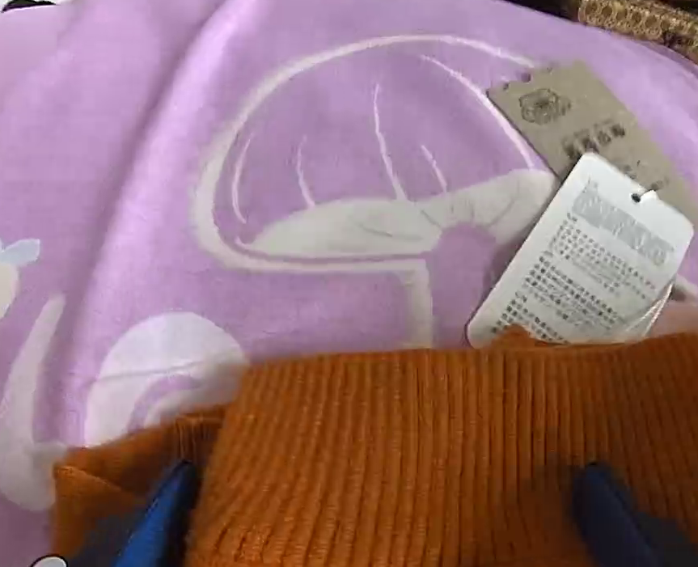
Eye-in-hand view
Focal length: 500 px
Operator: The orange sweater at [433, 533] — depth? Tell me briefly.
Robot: Estimated at 3.5 inches.
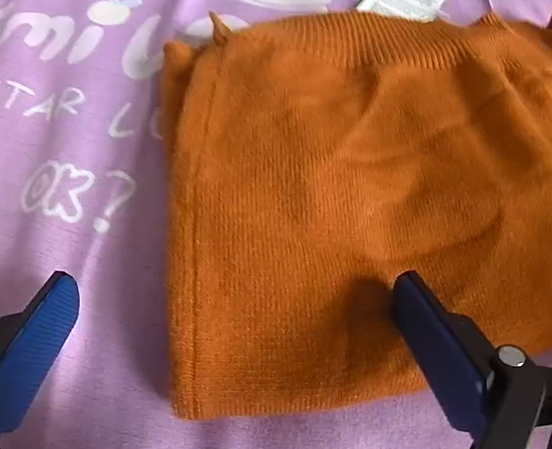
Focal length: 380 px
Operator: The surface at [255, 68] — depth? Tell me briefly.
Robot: Estimated at 6.7 inches.
